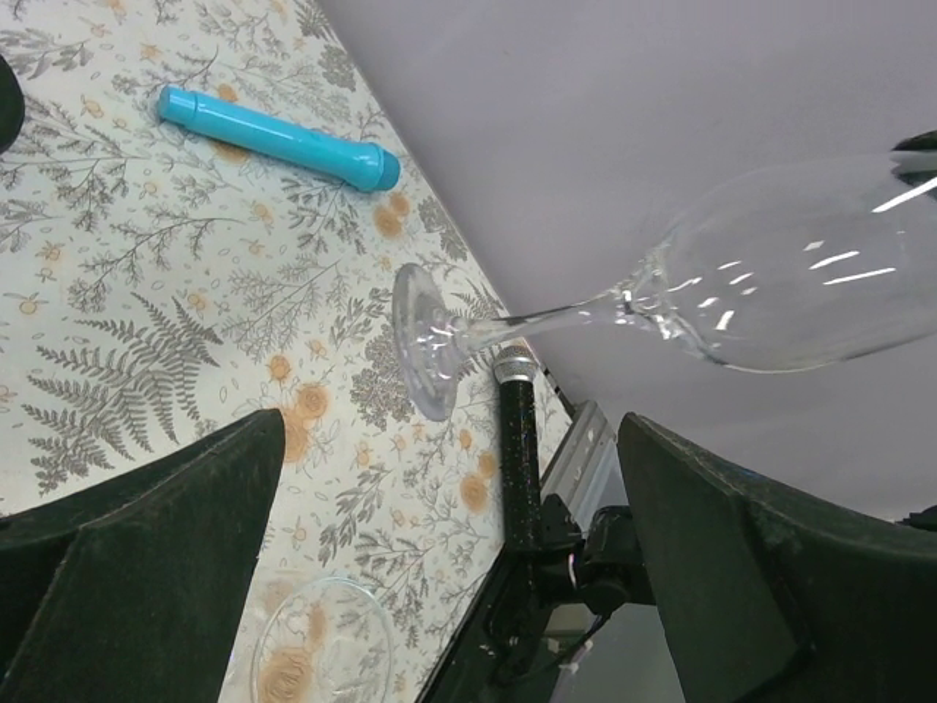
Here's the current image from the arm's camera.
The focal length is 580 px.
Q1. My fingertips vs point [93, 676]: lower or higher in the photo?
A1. In the photo, the fingertips appear higher than point [93, 676].

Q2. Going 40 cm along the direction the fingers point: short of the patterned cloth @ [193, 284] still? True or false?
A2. false

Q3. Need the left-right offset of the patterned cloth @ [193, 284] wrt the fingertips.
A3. 0.202 m to the left, roughly.

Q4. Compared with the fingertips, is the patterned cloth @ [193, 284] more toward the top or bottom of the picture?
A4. The patterned cloth @ [193, 284] is nearer the top of the picture than the fingertips.

